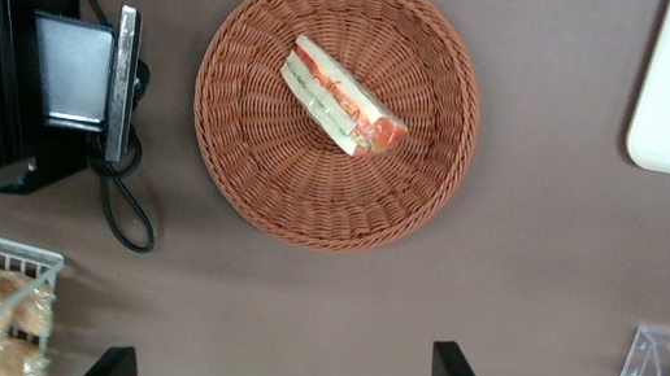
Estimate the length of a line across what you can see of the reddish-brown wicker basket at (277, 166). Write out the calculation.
Physical size ≈ 29.0 cm
Edges: (195, 108), (477, 108)
Size in pixels = 477 - 195 = 282 px
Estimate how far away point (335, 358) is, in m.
0.66
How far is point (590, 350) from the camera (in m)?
0.65
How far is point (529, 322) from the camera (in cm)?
64.0
